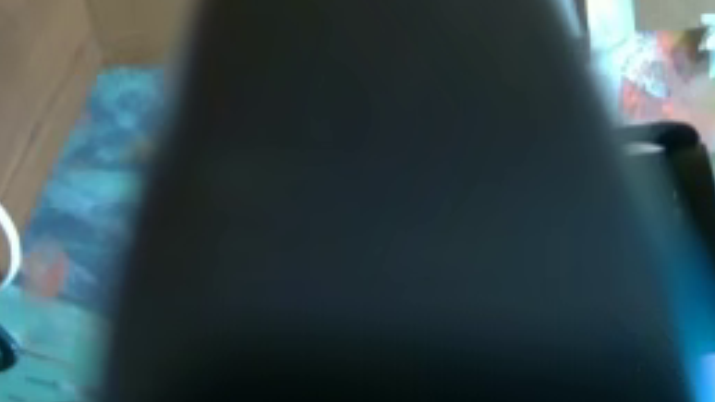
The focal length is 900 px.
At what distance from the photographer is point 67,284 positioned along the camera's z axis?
47.57 inches

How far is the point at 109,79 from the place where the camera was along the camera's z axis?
102.8 cm

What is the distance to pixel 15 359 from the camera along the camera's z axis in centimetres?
70.3

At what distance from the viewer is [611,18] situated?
95.7 centimetres

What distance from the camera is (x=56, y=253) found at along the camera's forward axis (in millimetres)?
1178

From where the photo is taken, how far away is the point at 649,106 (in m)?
1.034

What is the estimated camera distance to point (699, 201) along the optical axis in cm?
23.5

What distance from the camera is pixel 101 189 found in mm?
1125
